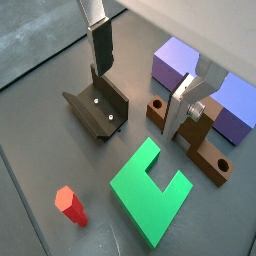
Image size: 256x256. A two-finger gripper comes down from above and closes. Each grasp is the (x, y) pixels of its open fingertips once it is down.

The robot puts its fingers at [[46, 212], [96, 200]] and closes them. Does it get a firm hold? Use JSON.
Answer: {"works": true}

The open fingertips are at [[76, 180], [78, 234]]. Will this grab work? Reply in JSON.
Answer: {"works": true}

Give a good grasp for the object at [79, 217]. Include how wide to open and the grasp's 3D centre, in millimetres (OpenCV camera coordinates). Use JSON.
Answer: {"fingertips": [[58, 225], [82, 189]], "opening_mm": 43, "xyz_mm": [-71, 79, 206]}

